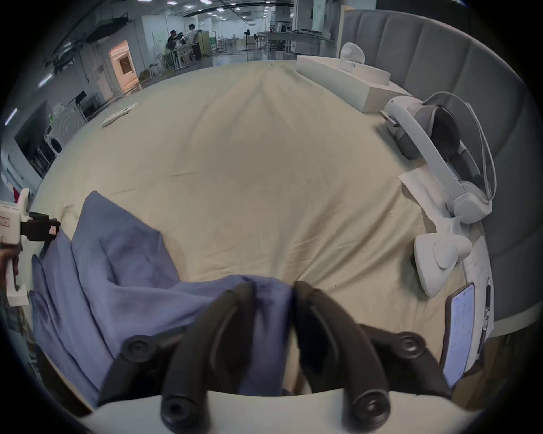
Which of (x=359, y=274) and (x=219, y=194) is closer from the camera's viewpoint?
(x=359, y=274)

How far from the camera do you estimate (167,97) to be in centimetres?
30.0

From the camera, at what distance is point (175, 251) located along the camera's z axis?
0.386ft

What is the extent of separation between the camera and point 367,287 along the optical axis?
105 millimetres

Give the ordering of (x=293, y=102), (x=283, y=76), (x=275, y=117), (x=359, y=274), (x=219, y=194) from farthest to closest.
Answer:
(x=283, y=76) > (x=293, y=102) > (x=275, y=117) > (x=219, y=194) > (x=359, y=274)

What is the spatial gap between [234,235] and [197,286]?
49 millimetres

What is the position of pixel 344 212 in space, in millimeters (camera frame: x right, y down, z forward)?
(67, -5, 136)

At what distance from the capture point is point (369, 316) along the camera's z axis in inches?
3.71

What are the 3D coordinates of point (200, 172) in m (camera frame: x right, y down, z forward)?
(-0.076, -0.048, 0.157)

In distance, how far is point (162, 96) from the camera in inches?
12.24

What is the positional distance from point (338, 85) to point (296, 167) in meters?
0.284

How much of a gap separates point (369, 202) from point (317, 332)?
130 millimetres

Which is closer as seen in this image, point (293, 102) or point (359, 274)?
point (359, 274)

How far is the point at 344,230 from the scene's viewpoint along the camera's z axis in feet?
0.419

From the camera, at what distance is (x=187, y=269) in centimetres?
11.1

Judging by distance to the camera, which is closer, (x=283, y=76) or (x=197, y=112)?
(x=197, y=112)

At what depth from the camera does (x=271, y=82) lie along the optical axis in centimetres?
29.6

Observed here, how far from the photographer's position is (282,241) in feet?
0.405

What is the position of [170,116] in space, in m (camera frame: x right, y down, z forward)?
(-0.193, -0.193, 0.230)

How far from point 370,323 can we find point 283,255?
0.091 meters

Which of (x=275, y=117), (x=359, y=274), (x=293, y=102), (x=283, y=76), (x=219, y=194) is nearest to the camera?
(x=359, y=274)

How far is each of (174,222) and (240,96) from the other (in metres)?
0.268

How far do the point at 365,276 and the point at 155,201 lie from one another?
0.209 meters
